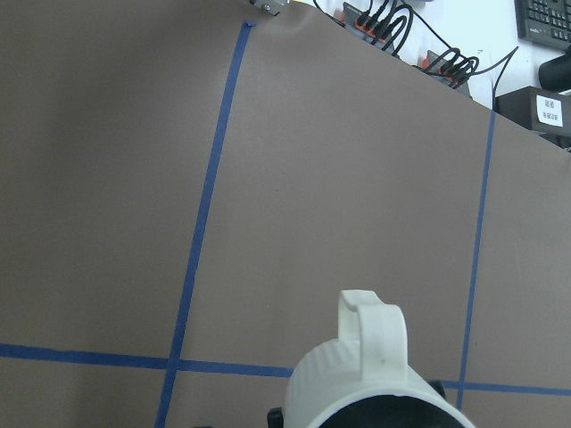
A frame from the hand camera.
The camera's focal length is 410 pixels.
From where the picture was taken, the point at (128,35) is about 38.1 cm away.
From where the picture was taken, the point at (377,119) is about 51.5 cm away.
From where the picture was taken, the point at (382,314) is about 18.3 cm away.
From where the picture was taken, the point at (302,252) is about 45.3 cm away.
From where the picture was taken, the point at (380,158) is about 51.3 cm away.
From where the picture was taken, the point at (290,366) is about 43.7 cm away.
